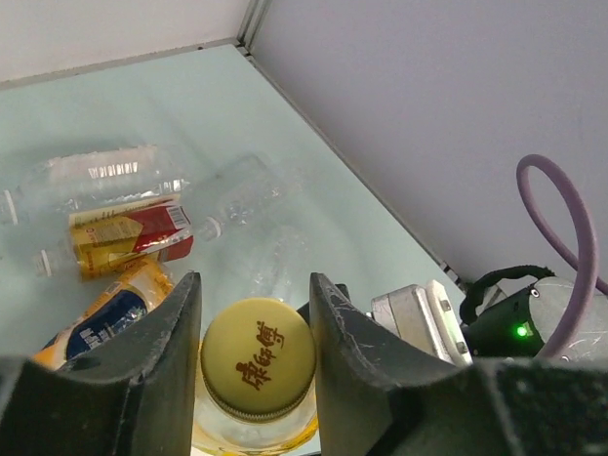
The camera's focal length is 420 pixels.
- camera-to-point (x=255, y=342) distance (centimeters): 11.0
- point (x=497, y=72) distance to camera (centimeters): 67.5
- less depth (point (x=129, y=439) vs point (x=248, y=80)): point (x=129, y=439)
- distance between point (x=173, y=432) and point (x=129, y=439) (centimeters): 2.3
